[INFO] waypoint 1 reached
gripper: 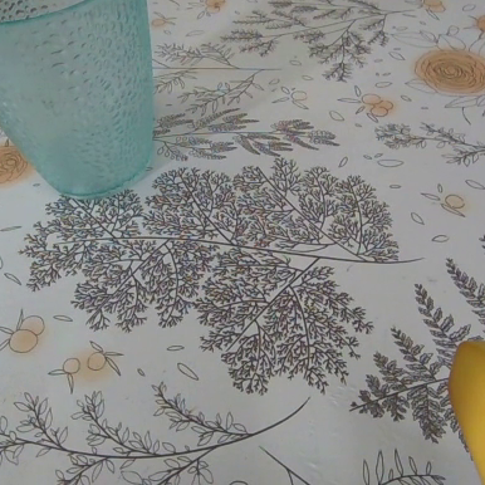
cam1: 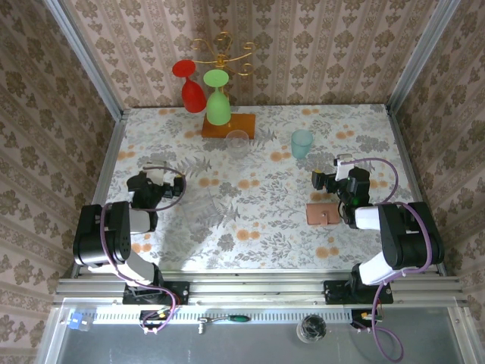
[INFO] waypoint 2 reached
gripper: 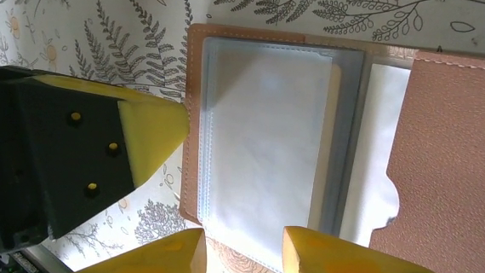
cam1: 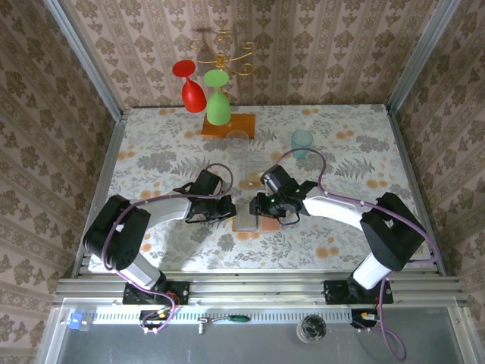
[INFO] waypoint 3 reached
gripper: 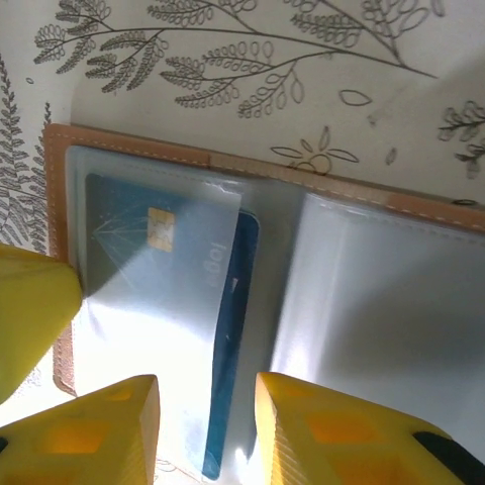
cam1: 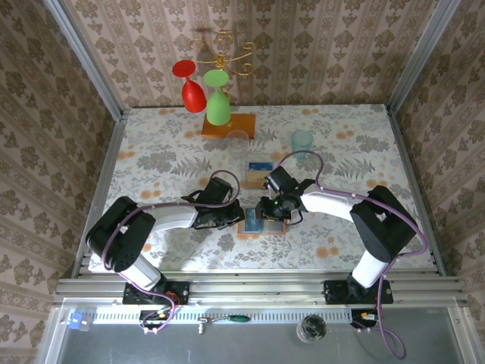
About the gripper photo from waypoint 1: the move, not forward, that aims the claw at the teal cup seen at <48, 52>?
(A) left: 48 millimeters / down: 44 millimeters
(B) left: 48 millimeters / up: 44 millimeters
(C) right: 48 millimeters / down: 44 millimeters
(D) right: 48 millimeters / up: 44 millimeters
B
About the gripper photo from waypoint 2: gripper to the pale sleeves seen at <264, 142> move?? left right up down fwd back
right: 9 millimeters / up: 1 millimeter / forward: 56 millimeters
